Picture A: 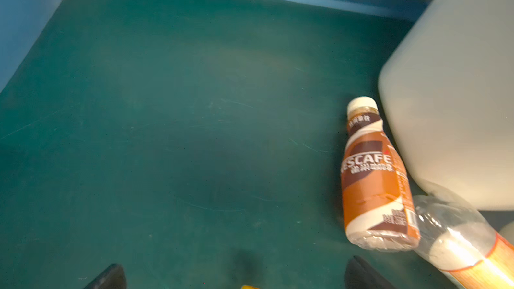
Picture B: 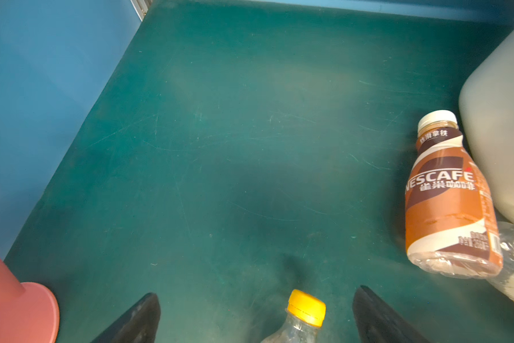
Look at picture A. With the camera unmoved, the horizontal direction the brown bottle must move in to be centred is left.
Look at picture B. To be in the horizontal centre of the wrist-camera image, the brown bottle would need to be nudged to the left.
